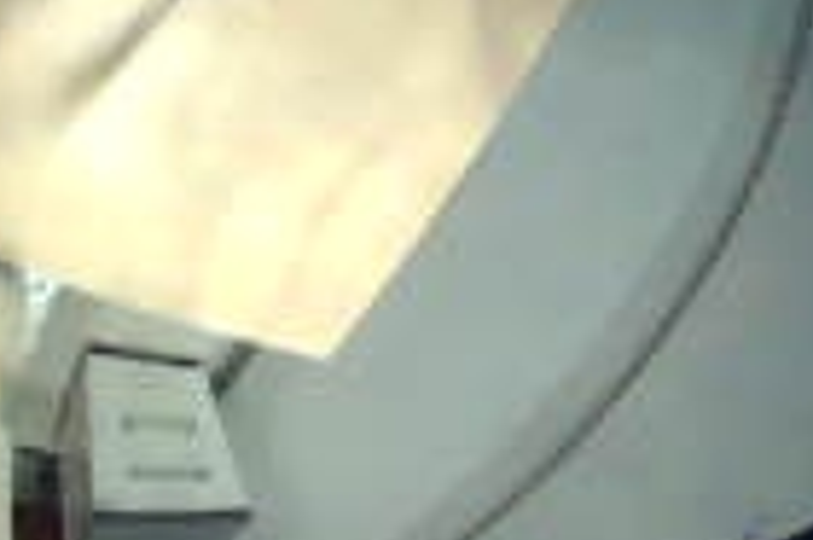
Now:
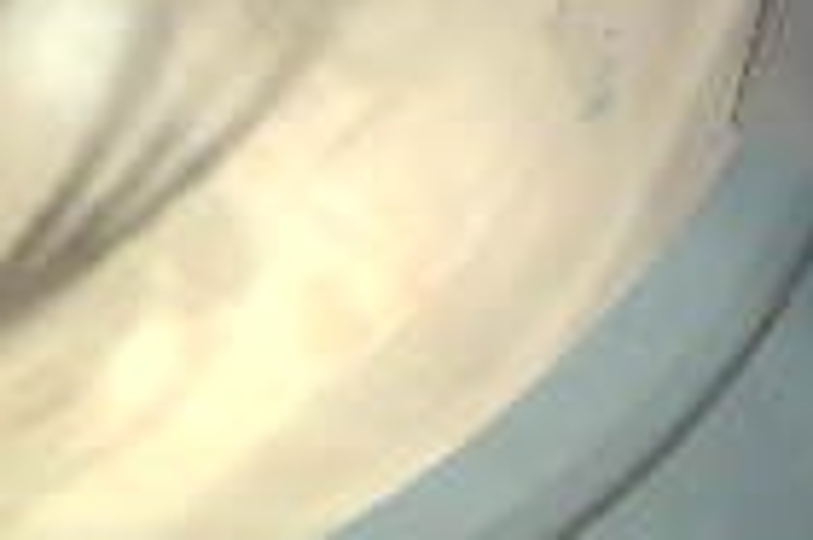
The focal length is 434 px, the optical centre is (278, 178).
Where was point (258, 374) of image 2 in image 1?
[199, 49]
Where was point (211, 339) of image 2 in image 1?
[168, 22]
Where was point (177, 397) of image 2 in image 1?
[162, 63]
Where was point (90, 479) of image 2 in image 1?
[131, 140]
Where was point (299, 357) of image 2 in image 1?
[218, 39]
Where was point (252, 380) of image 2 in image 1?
[198, 54]
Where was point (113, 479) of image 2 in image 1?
[144, 142]
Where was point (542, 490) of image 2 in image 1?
[604, 325]
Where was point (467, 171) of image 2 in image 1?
out of view
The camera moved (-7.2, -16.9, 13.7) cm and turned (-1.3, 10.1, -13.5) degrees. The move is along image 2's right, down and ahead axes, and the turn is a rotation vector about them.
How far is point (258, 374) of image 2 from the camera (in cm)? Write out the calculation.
In image 1: (199, 49)
Lens distortion: too large to triangulate
Depth ≈ 13.0 cm
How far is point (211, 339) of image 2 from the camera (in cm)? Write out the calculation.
In image 1: (168, 22)
Lens distortion: small
With the camera's turn undone = (168, 22) rotated by (1.3, -10.1, 13.5) degrees = (126, -30)
Shift in y = -30 - 339 = -369 px
Pixels from centre = -30 - 178 = -208 px
Depth = (focal length * move down - pixels from centre * move ahead) / shift = (434 * (-16.9) - (-208) * 13.7) / (-369) = (-7334.6 - (-2849.6)) / (-369) = -4485 / (-369) = 12.2 cm
